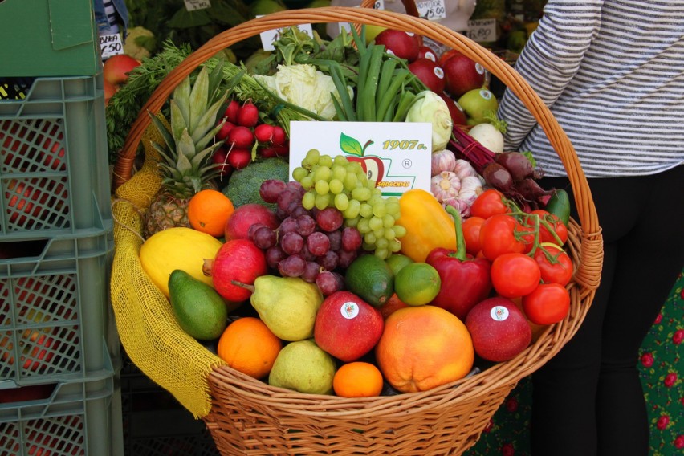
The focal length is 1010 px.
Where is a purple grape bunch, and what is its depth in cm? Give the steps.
Position in the image: (306, 238)
Edges: (259, 193), (343, 279)
Apparent span = √((343 − 259)² + (279 − 193)²) = 120 px
Physical span ≈ 15.1 cm
Distance from the camera = focal length × physical span ÷ apparent span = 1010 × 15.1 ÷ 120 = 127.1 cm
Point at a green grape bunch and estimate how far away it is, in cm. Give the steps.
Position in the image: (352, 200)
Edges: (303, 158), (401, 243)
Apparent span = √((401 − 303)² + (243 − 158)²) = 130 px
Physical span ≈ 16.3 cm
Distance from the camera = focal length × physical span ÷ apparent span = 1010 × 16.3 ÷ 130 = 126.6 cm
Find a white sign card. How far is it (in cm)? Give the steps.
Position in the image: (372, 150)
Edges: (290, 134), (429, 161)
Apparent span = √((429 − 290)² + (161 − 134)²) = 142 px
Physical span ≈ 20.3 cm
Distance from the camera = focal length × physical span ÷ apparent span = 1010 × 20.3 ÷ 142 = 144.4 cm
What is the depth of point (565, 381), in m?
1.665
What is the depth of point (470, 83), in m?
1.844
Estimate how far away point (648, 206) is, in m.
1.621
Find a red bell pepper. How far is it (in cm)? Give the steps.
Position in the image: (459, 274)
Edges: (449, 205), (464, 319)
Apparent span = √((464 − 449)² + (319 − 205)²) = 115 px
Physical span ≈ 14.6 cm
Distance from the camera = focal length × physical span ÷ apparent span = 1010 × 14.6 ÷ 115 = 128.2 cm
